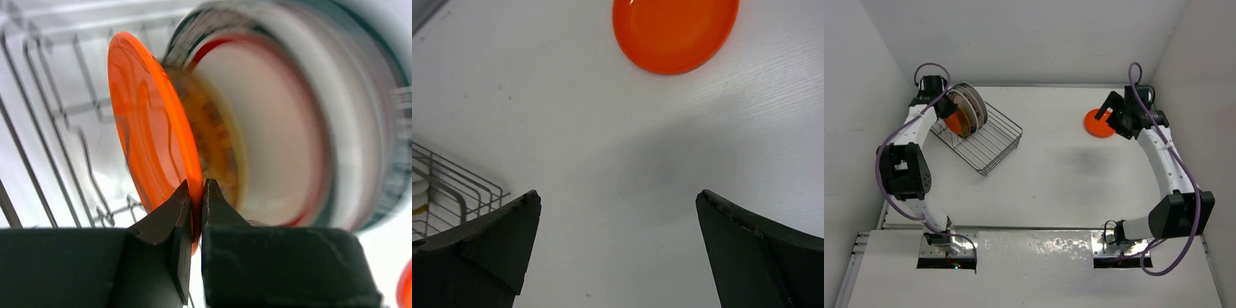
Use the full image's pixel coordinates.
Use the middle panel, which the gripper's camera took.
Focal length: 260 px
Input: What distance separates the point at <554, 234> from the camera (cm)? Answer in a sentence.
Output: The point at <554, 234> has a depth from the camera of 45.1 cm.
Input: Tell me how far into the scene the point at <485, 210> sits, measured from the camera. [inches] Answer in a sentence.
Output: The distance between the lens and the point at <485, 210> is 20.0 in.
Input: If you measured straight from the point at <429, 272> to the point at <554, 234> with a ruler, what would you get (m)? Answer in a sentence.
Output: The point at <554, 234> lies at a distance from the point at <429, 272> of about 0.408 m.
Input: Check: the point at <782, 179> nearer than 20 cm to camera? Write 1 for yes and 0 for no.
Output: 0
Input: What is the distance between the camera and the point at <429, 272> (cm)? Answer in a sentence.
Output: The camera sees the point at <429, 272> at a depth of 6.3 cm.
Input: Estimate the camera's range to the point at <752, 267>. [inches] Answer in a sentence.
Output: The point at <752, 267> appears at a camera distance of 3.4 in.
